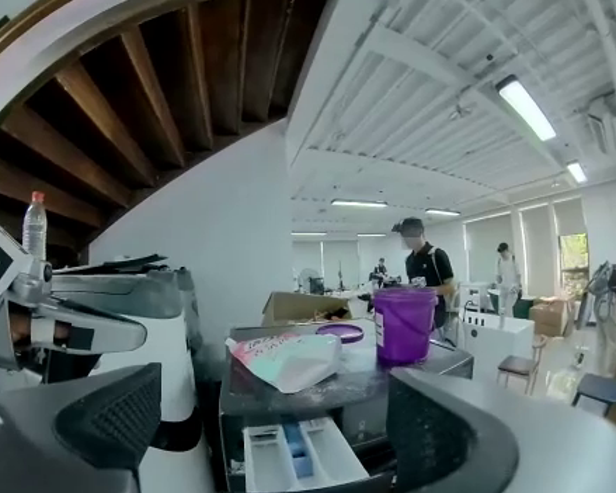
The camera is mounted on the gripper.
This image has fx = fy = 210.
Does the camera see the surface at [459, 228] at a greater distance than the surface at [267, 311]? Write 1 for yes and 0 for no. 1
Where in the image can you see the drawer? [295, 452]
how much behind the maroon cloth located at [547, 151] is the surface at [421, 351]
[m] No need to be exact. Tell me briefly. There isn't a maroon cloth in this view.
Given the surface at [268, 100] and the surface at [309, 73], return the one closer to the camera. Tell me briefly. The surface at [309, 73] is nearer the lens.
